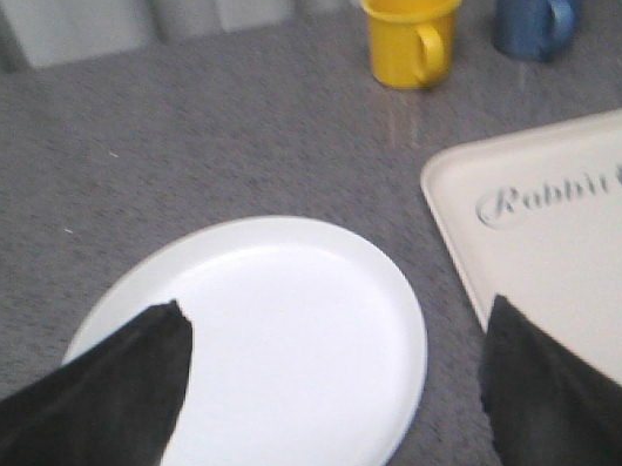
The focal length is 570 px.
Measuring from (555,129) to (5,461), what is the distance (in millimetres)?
382

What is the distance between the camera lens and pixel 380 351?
0.304m

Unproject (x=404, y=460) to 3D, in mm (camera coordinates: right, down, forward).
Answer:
(43, 105, 268)

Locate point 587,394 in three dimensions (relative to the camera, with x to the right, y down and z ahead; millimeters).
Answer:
(38, 22, 79)

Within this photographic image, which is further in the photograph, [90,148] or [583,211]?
[90,148]

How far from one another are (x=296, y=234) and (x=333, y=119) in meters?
0.137

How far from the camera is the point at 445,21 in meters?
0.429

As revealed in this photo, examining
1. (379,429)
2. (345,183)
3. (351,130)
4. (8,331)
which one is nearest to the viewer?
(379,429)

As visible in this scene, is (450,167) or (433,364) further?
(450,167)

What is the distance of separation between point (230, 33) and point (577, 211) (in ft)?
1.297

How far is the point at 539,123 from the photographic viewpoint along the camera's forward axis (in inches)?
16.12

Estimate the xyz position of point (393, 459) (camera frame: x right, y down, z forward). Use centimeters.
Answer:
(3.8, 10.4, 26.9)

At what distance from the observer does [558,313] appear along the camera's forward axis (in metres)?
0.300

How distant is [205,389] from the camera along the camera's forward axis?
30.8cm

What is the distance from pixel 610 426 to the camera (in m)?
0.072

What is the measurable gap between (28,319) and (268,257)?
148 mm

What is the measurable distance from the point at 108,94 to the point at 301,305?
1.039 ft

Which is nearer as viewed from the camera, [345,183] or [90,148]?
[345,183]

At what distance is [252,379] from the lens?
30.7cm

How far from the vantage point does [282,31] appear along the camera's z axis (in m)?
0.576

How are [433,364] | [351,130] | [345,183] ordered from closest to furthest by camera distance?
[433,364]
[345,183]
[351,130]

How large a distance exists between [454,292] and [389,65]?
0.219 m

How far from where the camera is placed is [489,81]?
45.9 centimetres
